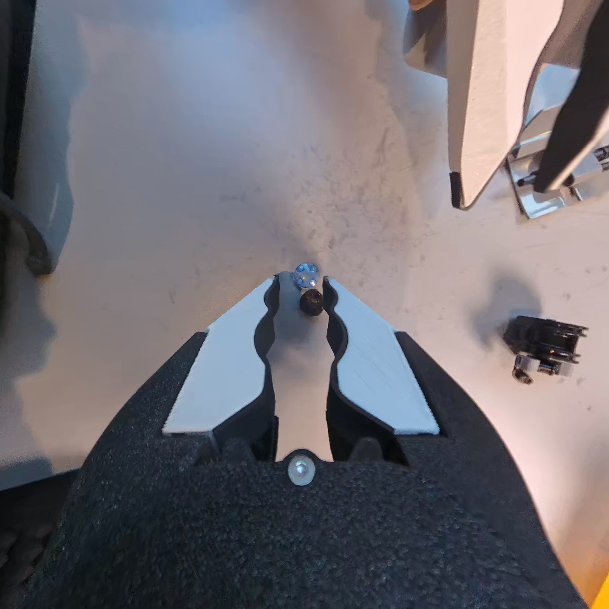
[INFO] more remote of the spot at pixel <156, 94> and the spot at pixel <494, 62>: the spot at pixel <156, 94>
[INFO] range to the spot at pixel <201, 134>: 15.4 cm
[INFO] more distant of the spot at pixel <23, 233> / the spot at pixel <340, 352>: the spot at pixel <23, 233>
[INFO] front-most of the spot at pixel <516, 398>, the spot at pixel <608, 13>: the spot at pixel <608, 13>
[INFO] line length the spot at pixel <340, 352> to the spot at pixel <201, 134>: 15.3 cm
